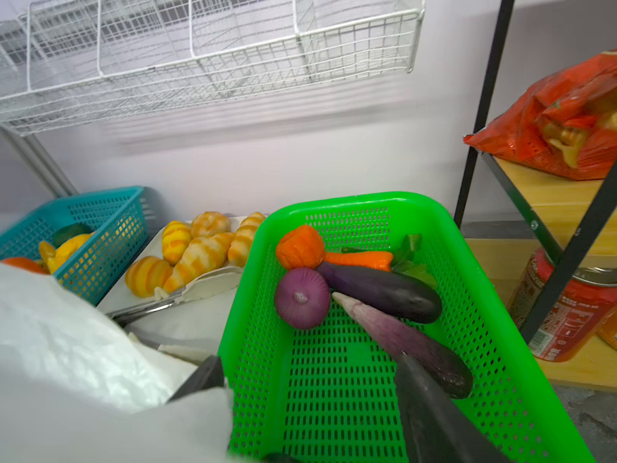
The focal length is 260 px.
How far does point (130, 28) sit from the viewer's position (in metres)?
0.386

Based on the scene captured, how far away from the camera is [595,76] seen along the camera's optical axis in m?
0.167

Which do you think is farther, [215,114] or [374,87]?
[215,114]

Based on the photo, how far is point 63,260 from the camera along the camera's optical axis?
445mm

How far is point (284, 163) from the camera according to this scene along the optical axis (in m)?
0.498

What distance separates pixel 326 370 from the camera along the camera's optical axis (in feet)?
1.028

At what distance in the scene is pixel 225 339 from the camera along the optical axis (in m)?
0.259

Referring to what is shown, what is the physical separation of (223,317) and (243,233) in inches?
5.86

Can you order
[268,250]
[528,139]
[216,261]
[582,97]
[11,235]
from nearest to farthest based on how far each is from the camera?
[582,97], [528,139], [268,250], [216,261], [11,235]

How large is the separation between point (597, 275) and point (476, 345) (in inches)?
4.25

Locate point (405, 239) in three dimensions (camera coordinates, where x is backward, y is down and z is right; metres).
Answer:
(-0.391, 0.010, 0.146)

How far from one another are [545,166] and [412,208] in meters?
0.161

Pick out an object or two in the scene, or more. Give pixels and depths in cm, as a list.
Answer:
- green basket (355,201): 39.6 cm
- carrot (359,259): 38.7 cm
- purple onion (301,296): 32.6 cm

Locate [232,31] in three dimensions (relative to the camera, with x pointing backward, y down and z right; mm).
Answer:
(-375, -277, -112)

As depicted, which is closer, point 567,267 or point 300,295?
point 567,267

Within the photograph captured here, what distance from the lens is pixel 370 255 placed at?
15.14 inches

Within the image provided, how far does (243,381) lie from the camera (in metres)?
0.256

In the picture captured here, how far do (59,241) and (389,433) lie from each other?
27.53 inches
